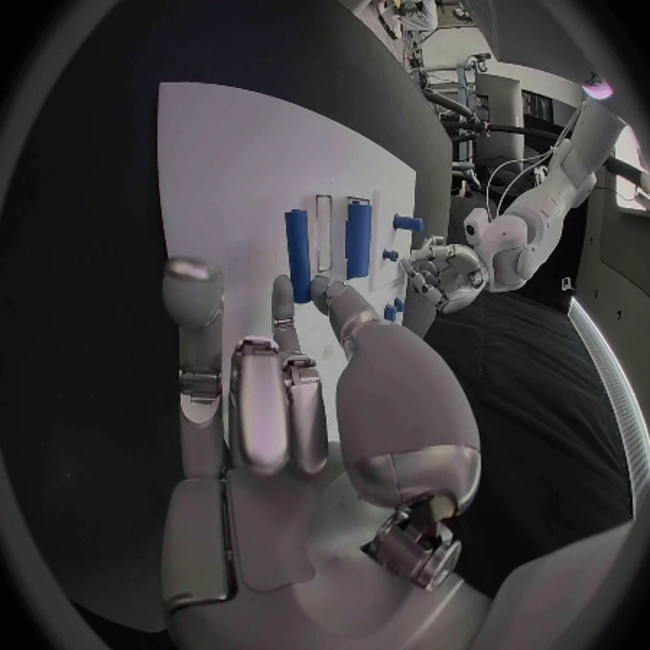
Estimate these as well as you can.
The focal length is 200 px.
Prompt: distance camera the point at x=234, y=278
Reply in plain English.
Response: The depth of the point at x=234, y=278 is 5.1 inches.

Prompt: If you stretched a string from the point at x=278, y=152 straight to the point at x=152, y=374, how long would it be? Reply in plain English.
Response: distance from the point at x=278, y=152 to the point at x=152, y=374 is roughly 6.2 inches

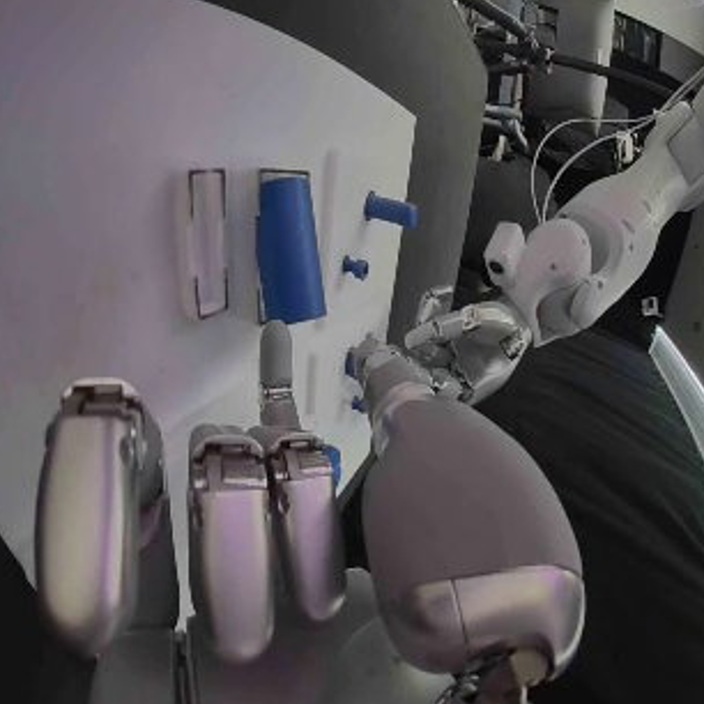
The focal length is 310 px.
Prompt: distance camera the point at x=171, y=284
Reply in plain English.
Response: The depth of the point at x=171, y=284 is 5.1 inches.

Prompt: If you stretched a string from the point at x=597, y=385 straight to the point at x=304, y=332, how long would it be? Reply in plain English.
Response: distance from the point at x=597, y=385 to the point at x=304, y=332 is roughly 76.5 inches

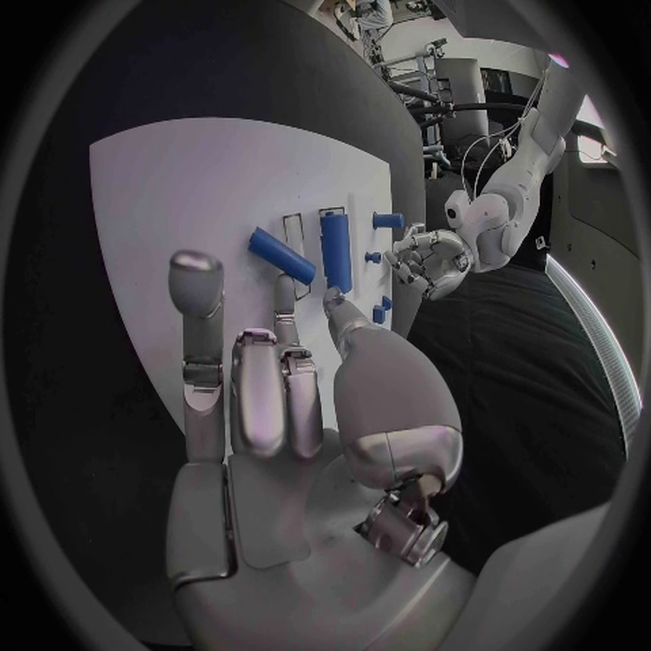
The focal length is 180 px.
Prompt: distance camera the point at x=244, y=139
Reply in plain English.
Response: The depth of the point at x=244, y=139 is 3.8 inches.

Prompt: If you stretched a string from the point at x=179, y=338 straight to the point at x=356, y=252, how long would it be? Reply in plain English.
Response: distance from the point at x=179, y=338 to the point at x=356, y=252 is roughly 7.8 inches

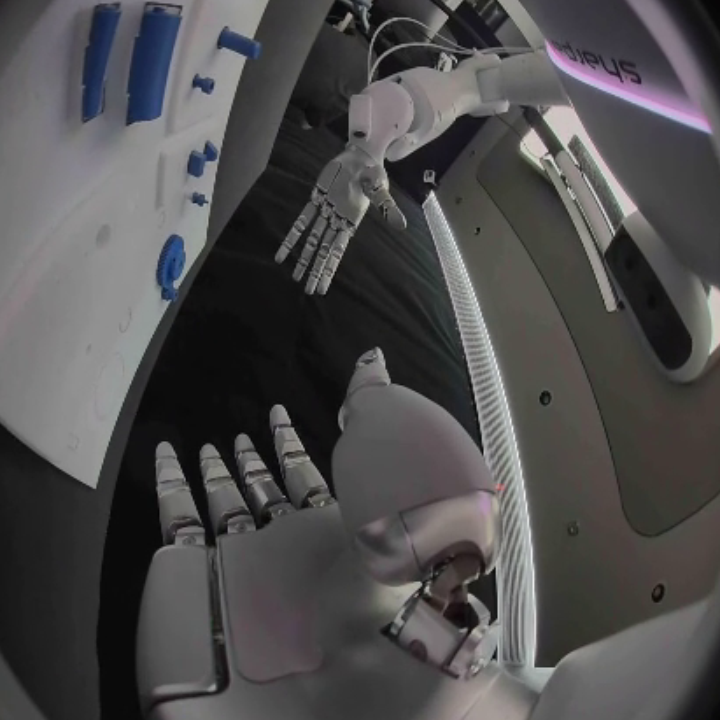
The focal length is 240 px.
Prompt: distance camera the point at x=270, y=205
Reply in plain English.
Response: The depth of the point at x=270, y=205 is 43.3 inches.

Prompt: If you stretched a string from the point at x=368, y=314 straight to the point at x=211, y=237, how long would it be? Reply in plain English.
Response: distance from the point at x=368, y=314 to the point at x=211, y=237 is roughly 34.0 inches

